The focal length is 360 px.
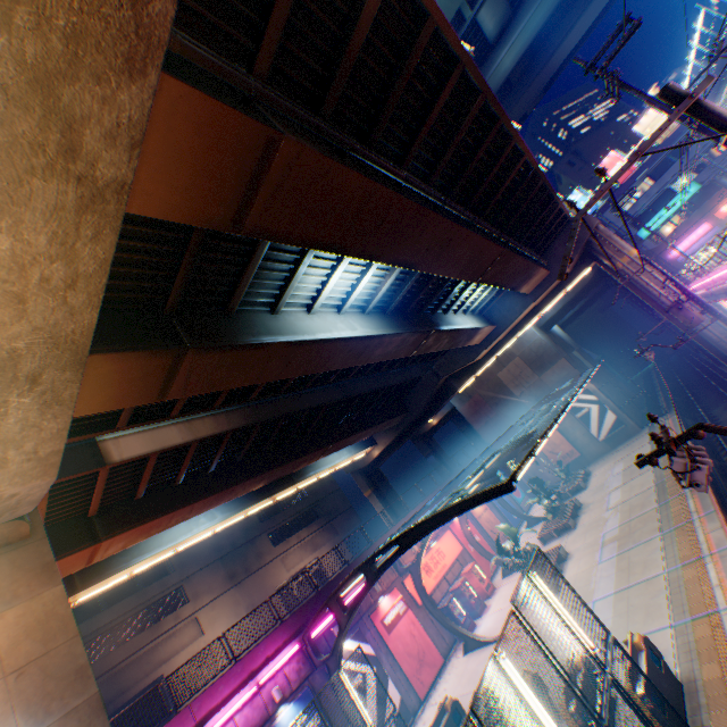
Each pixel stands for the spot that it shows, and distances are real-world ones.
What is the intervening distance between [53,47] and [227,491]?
1926 cm

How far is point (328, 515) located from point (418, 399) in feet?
76.4

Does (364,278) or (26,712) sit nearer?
(26,712)

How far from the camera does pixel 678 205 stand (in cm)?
4606

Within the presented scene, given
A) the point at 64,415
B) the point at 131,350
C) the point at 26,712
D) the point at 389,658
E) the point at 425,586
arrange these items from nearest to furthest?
the point at 64,415 → the point at 131,350 → the point at 26,712 → the point at 389,658 → the point at 425,586

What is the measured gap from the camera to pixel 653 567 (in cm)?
1461

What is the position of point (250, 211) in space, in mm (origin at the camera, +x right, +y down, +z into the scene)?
(-2241, -3007, 7207)

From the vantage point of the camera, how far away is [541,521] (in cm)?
2978

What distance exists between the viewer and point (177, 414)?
1376cm

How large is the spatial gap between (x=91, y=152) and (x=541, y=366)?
3904 cm

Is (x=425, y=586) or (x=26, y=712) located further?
(x=425, y=586)

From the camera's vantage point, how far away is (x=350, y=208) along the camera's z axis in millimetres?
8867

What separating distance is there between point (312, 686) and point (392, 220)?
19203 millimetres

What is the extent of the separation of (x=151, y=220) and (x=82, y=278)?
10.3 ft

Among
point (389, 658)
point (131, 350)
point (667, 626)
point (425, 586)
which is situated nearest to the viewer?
point (131, 350)

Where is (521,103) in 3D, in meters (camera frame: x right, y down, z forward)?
(16.13, -26.42, 37.00)

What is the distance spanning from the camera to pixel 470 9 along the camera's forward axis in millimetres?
26125

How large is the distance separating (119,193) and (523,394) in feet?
129

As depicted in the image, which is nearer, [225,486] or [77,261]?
[77,261]

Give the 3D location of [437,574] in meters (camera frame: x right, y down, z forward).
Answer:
(4.83, 13.68, 23.59)

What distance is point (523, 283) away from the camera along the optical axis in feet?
80.6

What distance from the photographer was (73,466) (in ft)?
42.0

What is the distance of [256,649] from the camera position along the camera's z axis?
15641 mm
